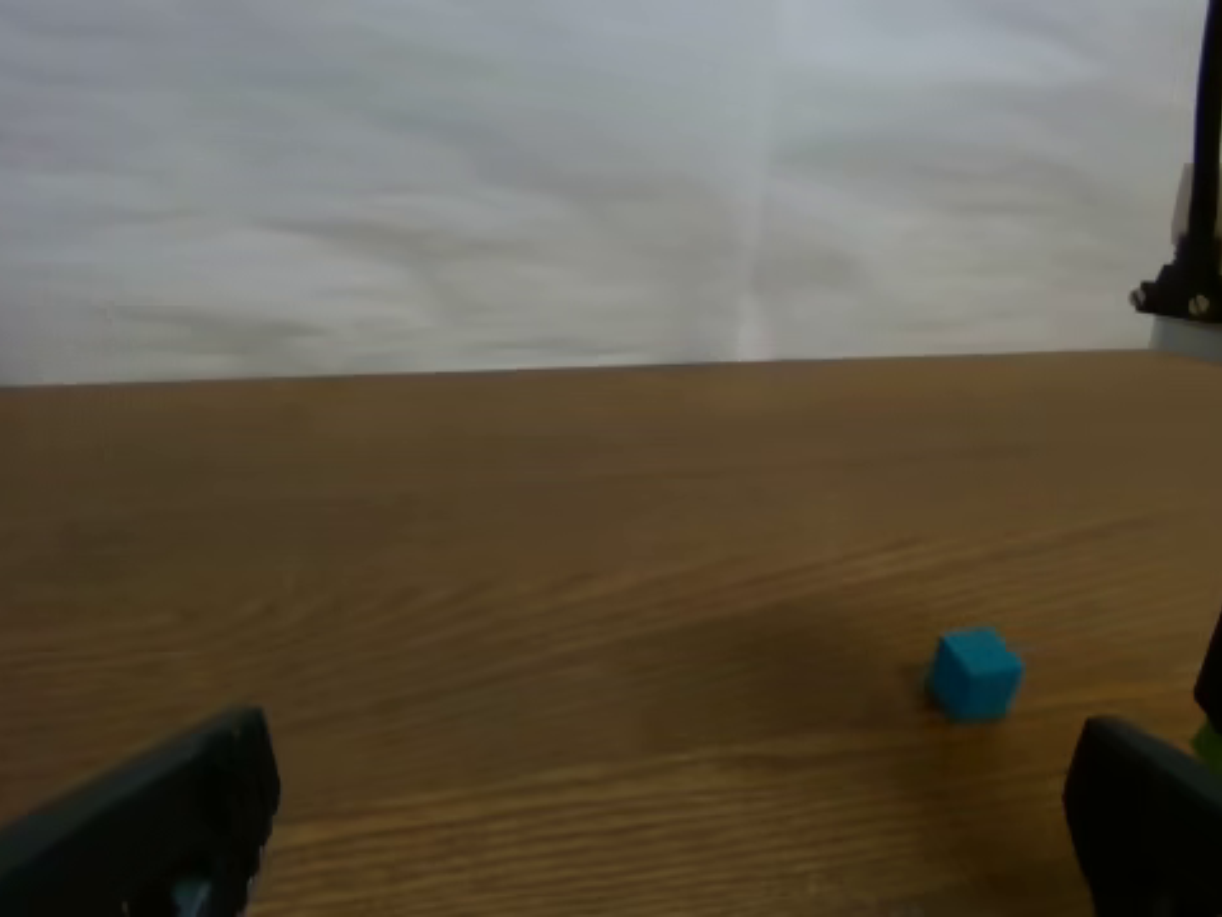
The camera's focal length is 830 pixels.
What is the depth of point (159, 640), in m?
0.35
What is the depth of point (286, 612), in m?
0.38
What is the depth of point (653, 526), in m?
0.46
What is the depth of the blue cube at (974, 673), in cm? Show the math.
Real size: about 3.7 cm
Edge pixels: (930, 673), (1022, 673)
Size in pixels = 1022 - 930 = 92 px
Distance = focal length * real size / size in pixels = 830 * 3.7 / 92 = 33.4 cm
